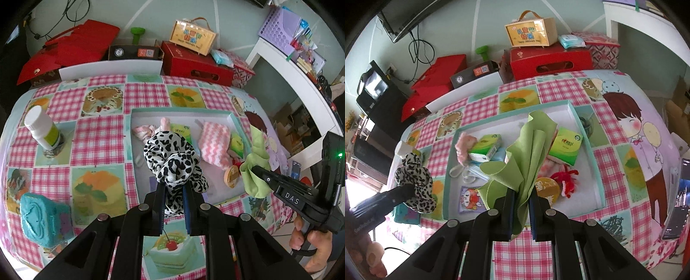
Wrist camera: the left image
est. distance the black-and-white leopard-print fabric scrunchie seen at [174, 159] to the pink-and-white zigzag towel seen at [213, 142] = 19 centimeters
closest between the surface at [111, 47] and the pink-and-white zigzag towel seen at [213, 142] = The pink-and-white zigzag towel seen at [213, 142]
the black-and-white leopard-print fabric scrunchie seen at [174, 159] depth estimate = 10 centimeters
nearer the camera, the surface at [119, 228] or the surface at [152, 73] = The surface at [119, 228]
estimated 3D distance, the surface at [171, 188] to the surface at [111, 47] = 46 centimeters
